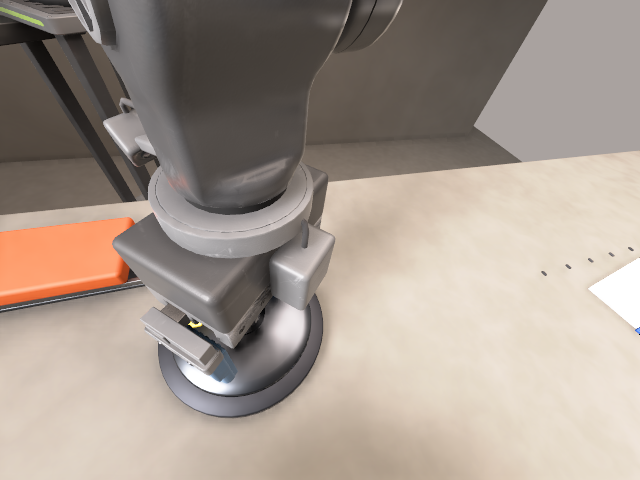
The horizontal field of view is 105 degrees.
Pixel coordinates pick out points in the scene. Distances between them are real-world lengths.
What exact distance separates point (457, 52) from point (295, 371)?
2.305 meters

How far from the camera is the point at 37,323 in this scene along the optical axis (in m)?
0.216

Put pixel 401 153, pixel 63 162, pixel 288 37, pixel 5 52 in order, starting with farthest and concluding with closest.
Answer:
1. pixel 401 153
2. pixel 63 162
3. pixel 5 52
4. pixel 288 37

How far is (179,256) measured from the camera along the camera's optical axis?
96 mm

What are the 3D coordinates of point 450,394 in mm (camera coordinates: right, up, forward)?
(114, -135, 217)

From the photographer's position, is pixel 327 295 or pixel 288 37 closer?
pixel 288 37

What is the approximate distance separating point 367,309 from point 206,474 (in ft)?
0.586

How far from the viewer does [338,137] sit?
1965mm

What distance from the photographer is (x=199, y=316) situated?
10.8 cm

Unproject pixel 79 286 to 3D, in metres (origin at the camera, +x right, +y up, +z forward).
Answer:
(-0.211, -0.041, 0.218)

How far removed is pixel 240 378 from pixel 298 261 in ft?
0.426

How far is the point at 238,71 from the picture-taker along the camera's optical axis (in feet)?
0.202

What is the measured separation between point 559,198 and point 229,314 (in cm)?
57.9

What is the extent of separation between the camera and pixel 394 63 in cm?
166.4

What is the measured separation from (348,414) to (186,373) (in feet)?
0.429

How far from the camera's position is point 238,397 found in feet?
0.613

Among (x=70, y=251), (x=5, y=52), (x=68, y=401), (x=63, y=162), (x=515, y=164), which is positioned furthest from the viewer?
(x=63, y=162)

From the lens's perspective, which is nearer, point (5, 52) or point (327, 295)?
point (327, 295)

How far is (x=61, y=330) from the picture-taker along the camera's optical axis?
8.44 inches

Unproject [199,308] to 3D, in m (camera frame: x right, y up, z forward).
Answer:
(-0.047, -0.027, 0.097)

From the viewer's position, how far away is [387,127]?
203.0 cm

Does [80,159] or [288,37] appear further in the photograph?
[80,159]

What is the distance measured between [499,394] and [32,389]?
0.379 metres
